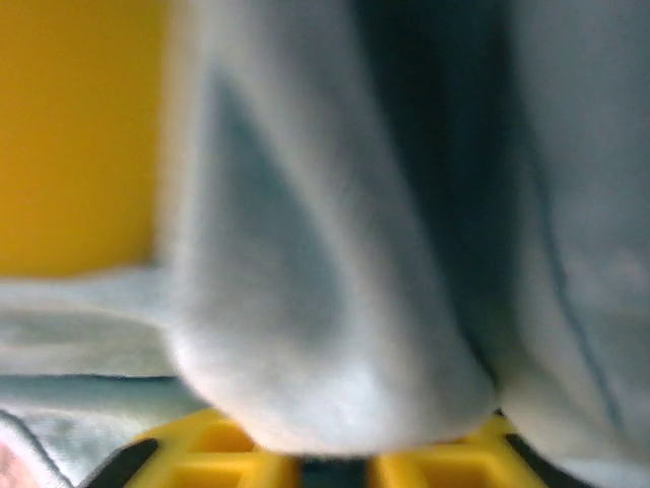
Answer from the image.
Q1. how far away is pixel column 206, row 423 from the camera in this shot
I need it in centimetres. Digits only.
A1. 7.0

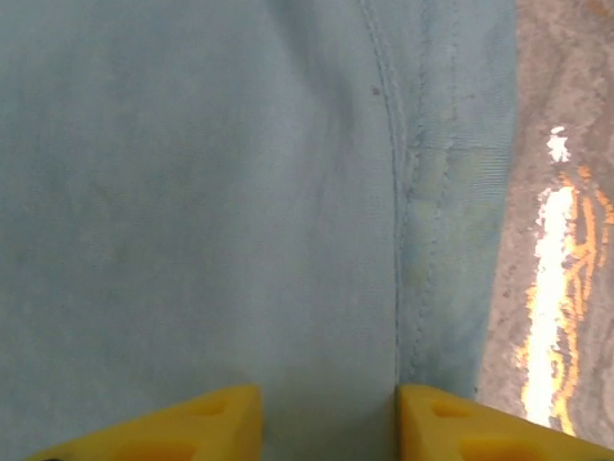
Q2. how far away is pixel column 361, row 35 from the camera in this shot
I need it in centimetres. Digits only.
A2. 10.8

